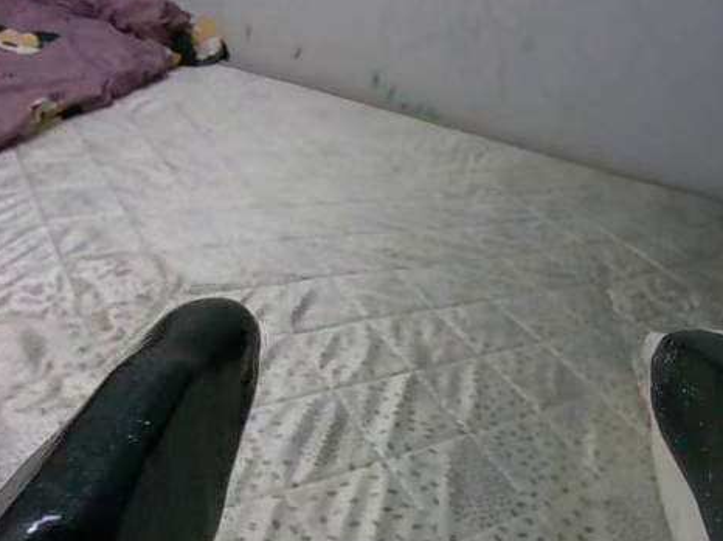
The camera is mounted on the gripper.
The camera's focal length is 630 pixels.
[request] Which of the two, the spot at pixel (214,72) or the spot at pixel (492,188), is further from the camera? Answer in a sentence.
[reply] Out of the spot at pixel (214,72) and the spot at pixel (492,188), the one further from the camera is the spot at pixel (214,72).
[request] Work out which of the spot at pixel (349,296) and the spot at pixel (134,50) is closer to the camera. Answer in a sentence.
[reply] Between the spot at pixel (349,296) and the spot at pixel (134,50), the one that comes first in depth is the spot at pixel (349,296).
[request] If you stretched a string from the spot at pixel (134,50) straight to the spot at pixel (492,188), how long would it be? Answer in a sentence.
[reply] The segment joining the spot at pixel (134,50) and the spot at pixel (492,188) has a length of 0.752 meters.
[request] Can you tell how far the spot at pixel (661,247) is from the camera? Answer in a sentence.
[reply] The camera is separated from the spot at pixel (661,247) by 1.062 meters.
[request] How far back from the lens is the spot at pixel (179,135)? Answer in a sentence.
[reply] The z-distance from the camera to the spot at pixel (179,135) is 1.098 meters.
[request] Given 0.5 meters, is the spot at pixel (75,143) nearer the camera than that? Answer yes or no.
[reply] no
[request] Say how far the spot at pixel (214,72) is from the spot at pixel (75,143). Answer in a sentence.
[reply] The straight-line distance between the spot at pixel (214,72) and the spot at pixel (75,143) is 0.484 meters.
